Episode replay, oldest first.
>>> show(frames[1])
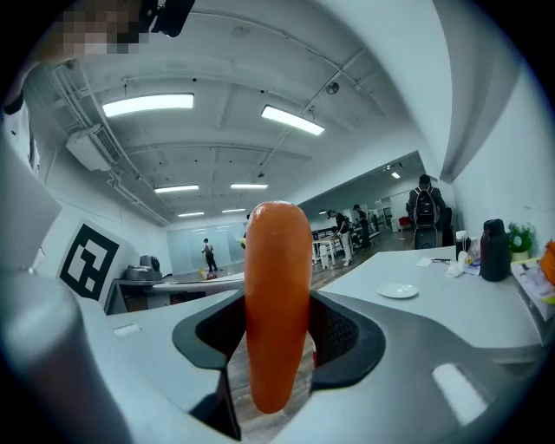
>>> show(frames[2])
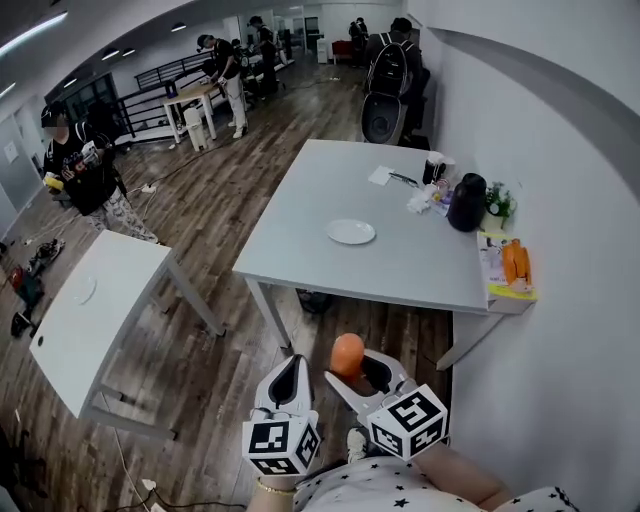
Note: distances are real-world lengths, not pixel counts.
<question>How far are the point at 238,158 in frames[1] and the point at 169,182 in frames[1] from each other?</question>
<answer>2.45 meters.</answer>
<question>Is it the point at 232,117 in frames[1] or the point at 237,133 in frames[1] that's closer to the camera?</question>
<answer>The point at 232,117 in frames[1].</answer>
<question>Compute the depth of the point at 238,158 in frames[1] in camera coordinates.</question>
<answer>3.42 meters.</answer>
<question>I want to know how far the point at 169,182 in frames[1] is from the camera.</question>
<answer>3.47 meters.</answer>
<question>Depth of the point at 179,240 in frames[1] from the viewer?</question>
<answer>4.79 meters.</answer>
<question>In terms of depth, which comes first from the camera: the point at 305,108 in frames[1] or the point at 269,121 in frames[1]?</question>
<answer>The point at 305,108 in frames[1].</answer>
